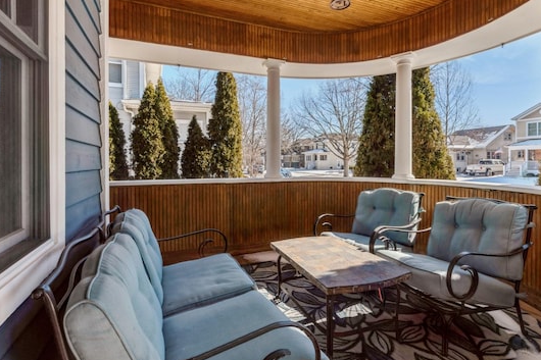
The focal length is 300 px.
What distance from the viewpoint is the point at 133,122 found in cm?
519

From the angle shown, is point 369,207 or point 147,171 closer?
point 369,207

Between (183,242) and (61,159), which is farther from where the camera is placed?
(183,242)

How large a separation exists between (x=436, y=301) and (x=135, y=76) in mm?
8430

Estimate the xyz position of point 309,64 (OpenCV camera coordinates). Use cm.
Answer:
(63, -187, 486)

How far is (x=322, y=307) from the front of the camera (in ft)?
9.12

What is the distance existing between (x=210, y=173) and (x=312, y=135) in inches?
146

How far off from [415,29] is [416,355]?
406 cm

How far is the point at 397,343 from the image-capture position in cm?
224

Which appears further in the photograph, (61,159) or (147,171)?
(147,171)

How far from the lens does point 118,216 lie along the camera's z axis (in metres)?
2.23

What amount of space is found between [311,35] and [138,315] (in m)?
4.75

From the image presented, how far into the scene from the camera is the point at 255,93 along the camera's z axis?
8.30 m

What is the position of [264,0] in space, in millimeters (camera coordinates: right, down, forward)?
(-73, -2287, 3784)

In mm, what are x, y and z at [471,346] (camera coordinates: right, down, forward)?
(1412, 1169, 2211)

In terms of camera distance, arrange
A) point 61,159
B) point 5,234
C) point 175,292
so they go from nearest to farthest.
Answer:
point 5,234, point 61,159, point 175,292

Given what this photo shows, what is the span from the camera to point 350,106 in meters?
8.06

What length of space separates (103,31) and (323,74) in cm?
387

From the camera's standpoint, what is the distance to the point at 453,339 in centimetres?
230

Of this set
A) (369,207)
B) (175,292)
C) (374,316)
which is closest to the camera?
(175,292)

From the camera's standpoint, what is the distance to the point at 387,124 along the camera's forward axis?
550 centimetres

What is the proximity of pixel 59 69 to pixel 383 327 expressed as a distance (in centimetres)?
269

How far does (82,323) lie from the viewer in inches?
34.6
